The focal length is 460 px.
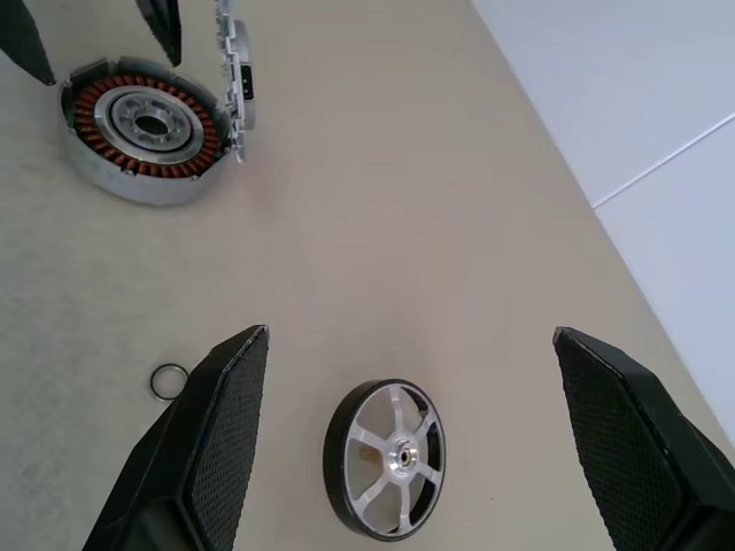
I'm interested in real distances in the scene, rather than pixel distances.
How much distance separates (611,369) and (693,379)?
0.575 m

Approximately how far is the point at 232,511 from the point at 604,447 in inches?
2.62

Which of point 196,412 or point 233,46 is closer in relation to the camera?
point 196,412

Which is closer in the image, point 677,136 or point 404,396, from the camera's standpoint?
point 404,396

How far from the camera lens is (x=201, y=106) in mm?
277

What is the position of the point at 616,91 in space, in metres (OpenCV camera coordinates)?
(0.326, -0.233, 0.571)

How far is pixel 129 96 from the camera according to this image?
0.823ft

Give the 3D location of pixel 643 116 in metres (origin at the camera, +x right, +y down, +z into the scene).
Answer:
(0.347, -0.193, 0.550)

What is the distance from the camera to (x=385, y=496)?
0.791 feet

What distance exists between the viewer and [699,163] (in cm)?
50.9

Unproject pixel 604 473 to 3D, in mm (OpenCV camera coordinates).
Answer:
(44, 36, 80)

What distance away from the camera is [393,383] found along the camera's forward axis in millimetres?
257

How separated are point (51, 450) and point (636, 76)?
675 mm

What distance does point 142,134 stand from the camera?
24.9 cm

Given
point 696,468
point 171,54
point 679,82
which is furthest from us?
point 679,82

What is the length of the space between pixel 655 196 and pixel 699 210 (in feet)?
0.164

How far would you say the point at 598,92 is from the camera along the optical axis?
58.7 centimetres

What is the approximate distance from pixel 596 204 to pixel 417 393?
0.467m

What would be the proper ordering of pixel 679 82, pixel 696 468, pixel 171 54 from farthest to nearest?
pixel 679 82, pixel 171 54, pixel 696 468

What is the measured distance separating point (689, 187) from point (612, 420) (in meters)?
0.568

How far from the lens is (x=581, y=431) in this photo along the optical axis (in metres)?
0.091

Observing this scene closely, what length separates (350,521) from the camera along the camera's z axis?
0.718ft

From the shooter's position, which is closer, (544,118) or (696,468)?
(696,468)
